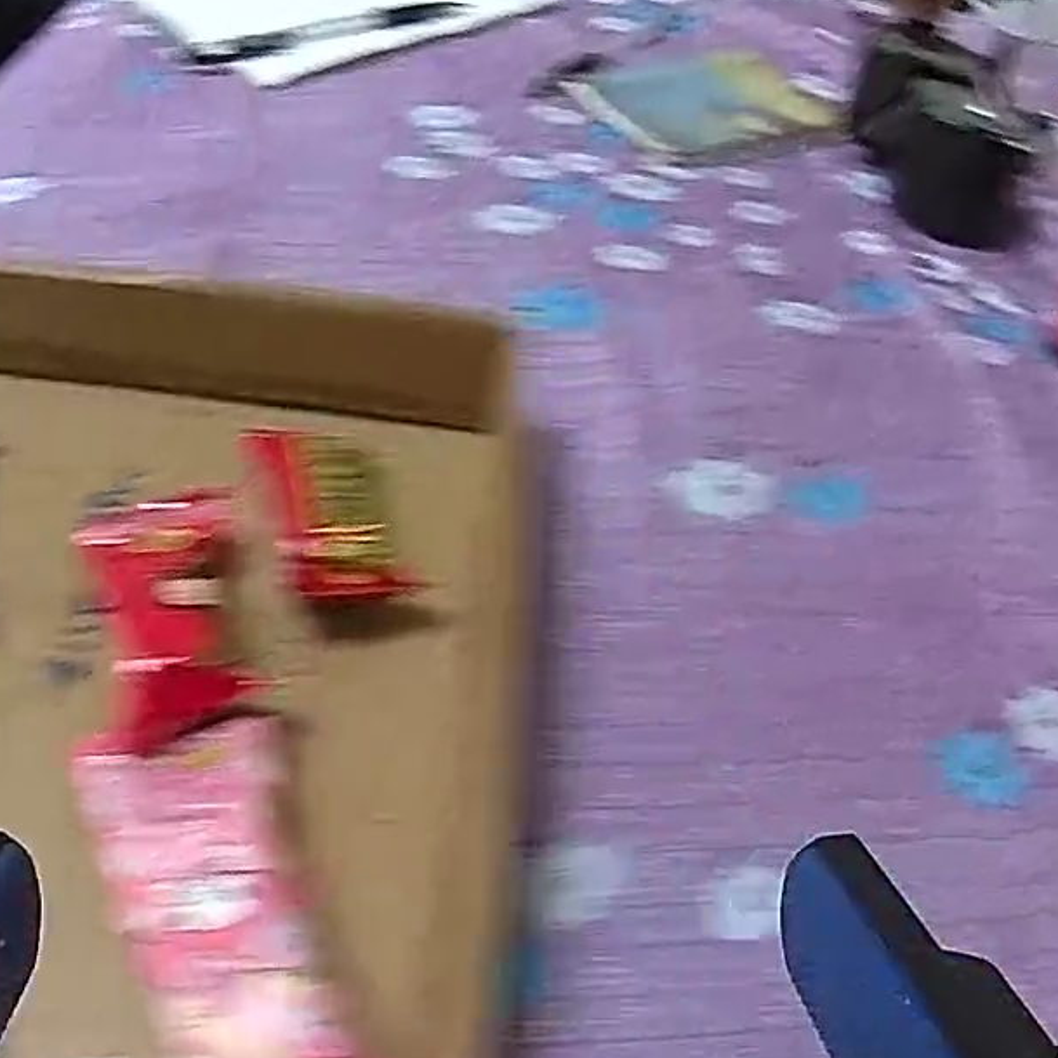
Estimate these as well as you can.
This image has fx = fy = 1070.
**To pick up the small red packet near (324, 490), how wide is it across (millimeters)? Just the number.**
27

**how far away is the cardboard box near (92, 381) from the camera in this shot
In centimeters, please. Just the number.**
30.4

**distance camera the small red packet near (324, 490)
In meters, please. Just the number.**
0.255

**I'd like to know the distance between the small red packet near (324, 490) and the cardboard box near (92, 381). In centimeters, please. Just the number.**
9.5

